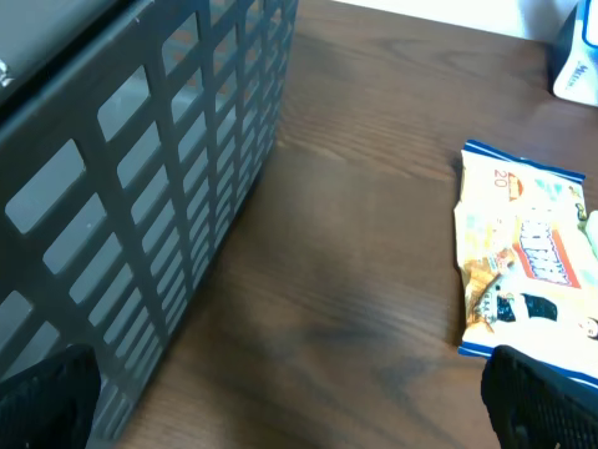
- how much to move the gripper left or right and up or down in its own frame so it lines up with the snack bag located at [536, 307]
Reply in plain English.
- The in-plane displacement from the gripper axis to the snack bag located at [536, 307] amounts to 19.0cm to the right and 12.0cm down.
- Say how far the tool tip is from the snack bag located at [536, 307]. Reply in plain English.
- Right now, the snack bag located at [536, 307] is 28.6cm from the gripper tips.
